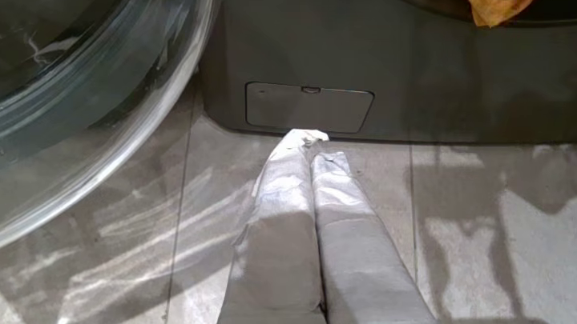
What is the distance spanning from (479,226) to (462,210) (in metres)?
0.033

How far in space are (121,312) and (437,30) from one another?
0.509m

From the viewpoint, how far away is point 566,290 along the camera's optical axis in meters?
0.710

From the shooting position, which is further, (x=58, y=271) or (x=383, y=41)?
(x=58, y=271)

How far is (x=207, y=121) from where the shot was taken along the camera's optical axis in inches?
31.00

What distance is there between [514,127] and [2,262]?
0.729m

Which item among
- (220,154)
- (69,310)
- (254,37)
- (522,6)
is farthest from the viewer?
(220,154)

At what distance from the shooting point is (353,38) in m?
0.565

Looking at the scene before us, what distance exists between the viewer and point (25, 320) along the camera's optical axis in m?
0.640

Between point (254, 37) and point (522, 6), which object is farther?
point (254, 37)

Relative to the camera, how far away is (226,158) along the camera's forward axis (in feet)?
2.502

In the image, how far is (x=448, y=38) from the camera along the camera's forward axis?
56.7 cm

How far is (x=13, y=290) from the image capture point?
0.656m

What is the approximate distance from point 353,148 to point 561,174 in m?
0.310

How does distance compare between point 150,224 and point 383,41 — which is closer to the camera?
point 383,41

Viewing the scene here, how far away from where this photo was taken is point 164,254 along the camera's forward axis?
0.692 metres

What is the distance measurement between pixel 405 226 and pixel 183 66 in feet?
1.825

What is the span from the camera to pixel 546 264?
2.378ft

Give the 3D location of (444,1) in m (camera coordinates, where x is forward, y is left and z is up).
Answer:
(0.520, -0.150, 0.156)

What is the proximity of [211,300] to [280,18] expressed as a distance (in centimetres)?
36.7

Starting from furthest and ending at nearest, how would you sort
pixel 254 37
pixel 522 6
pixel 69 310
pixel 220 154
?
pixel 220 154, pixel 69 310, pixel 254 37, pixel 522 6

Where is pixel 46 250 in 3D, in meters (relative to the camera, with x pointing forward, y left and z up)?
(0.683, 0.332, -0.121)

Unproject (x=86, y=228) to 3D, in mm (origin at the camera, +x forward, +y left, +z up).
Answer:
(700, 281, -92)
